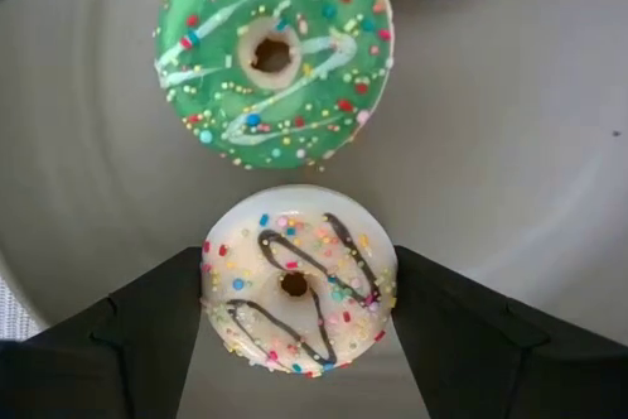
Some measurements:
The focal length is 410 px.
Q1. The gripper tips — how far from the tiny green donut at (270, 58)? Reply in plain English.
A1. The distance from the fingertips to the tiny green donut at (270, 58) is 53 millimeters.

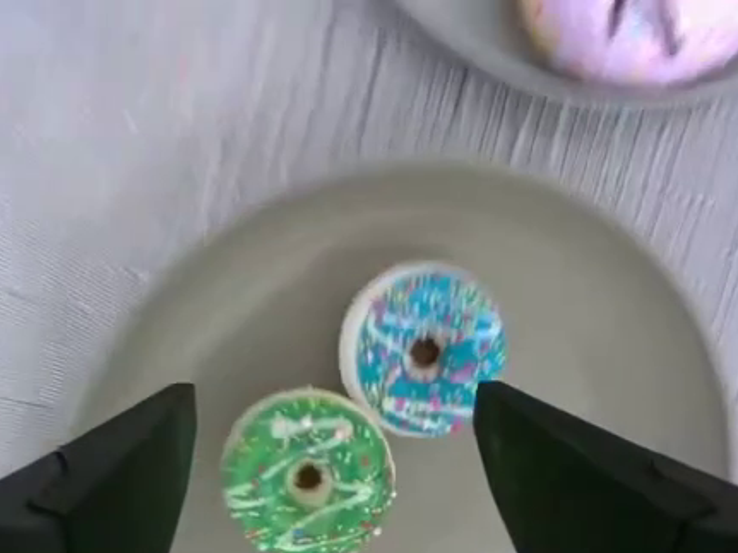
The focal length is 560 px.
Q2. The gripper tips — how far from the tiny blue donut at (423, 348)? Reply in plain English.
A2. The distance from the fingertips to the tiny blue donut at (423, 348) is 59 millimeters.

